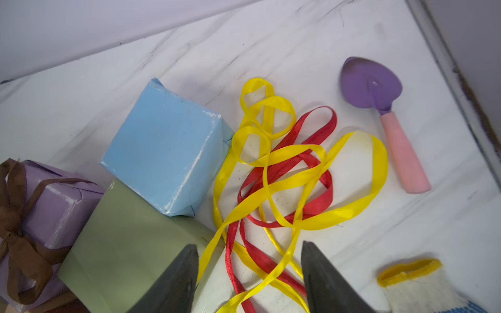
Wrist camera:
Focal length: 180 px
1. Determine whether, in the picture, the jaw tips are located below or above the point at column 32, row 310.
In the picture, the jaw tips are above the point at column 32, row 310.
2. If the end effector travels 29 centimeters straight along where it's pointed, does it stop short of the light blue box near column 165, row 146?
No
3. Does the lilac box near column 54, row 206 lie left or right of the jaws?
Should be left.
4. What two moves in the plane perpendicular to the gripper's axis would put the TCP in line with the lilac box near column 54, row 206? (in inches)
You'd move 10.2 inches left and 3.0 inches down.
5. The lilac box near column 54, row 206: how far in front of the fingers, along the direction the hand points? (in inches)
Approx. 4.5 inches.
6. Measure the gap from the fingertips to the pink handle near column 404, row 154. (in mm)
roughly 243 millimeters
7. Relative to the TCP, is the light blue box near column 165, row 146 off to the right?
No
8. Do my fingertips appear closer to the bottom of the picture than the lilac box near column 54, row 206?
Yes.
